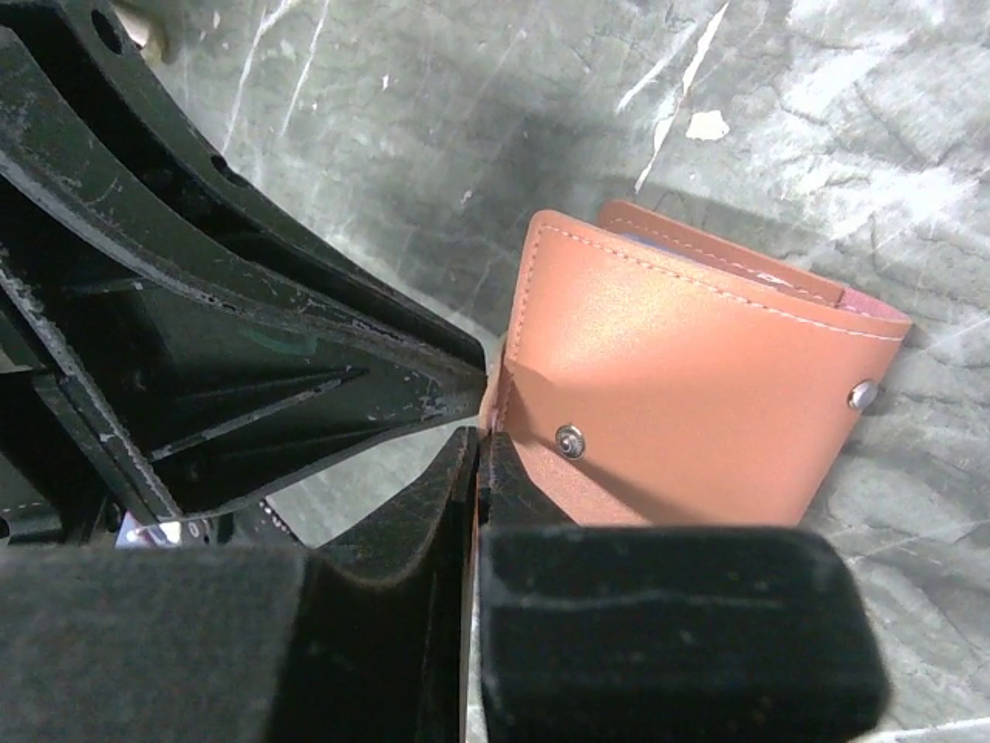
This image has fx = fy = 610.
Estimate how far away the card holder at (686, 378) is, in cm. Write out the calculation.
Actual span ~ 7.8 cm
Opposite edges: (510, 326), (837, 452)
Span in pixels = sqrt((837 - 510)**2 + (452 - 326)**2) = 350 px
Depth = focal length * actual span / span in pixels = 610 * 7.8 / 350 = 13.6 cm
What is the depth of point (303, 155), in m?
0.224
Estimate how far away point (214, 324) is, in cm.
12.1
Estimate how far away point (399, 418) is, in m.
0.150
